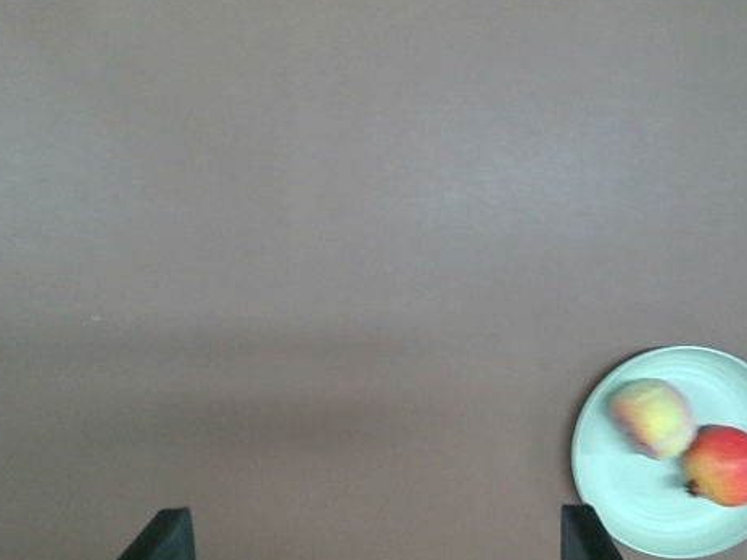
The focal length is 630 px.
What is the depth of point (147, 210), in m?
0.645
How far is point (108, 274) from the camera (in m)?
0.651
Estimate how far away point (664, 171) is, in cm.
63.8
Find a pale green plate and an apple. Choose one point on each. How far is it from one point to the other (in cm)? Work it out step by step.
Pale green plate: at (638, 498), depth ~ 66.2 cm
Apple: at (728, 465), depth ~ 59.3 cm
Gap in the image plane ~ 8.2 cm
Depth gap = 66.2 - 59.3 = 6.9 cm
Straight-line distance = sqrt(gap in the image plane**2 + depth gap**2) = sqrt(8.2**2 + 6.9**2) = 10.7 cm
